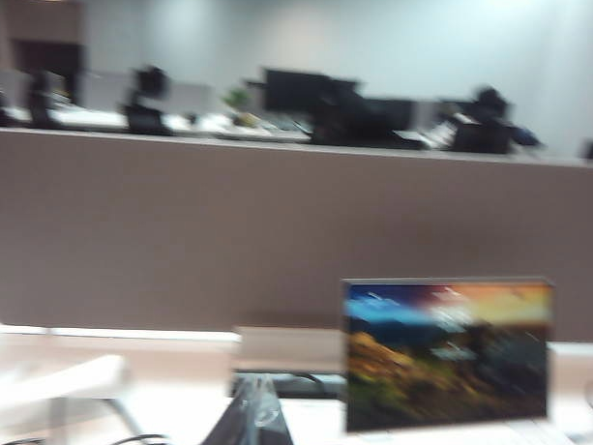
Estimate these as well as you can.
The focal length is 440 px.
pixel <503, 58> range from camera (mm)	3917
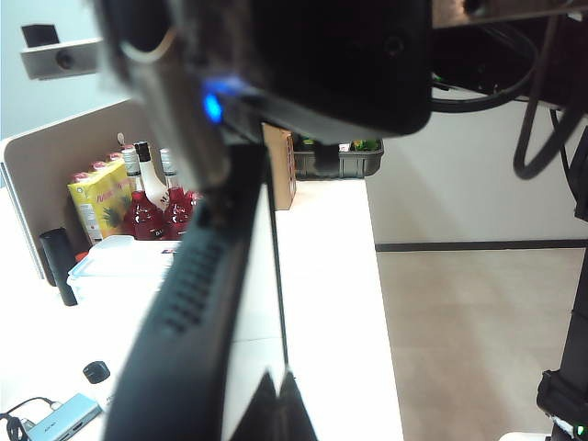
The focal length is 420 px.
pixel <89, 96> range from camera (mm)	2176
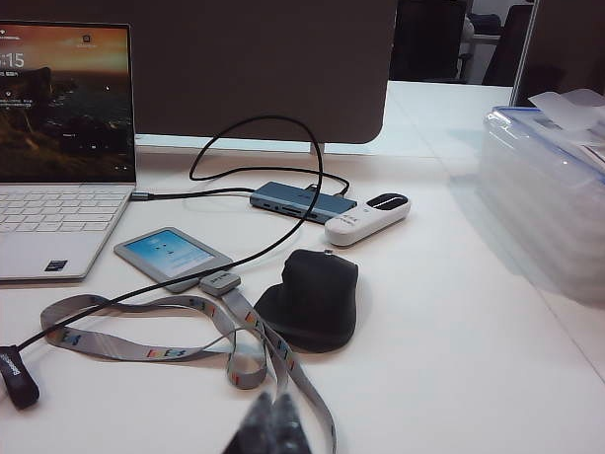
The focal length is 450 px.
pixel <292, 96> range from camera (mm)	693
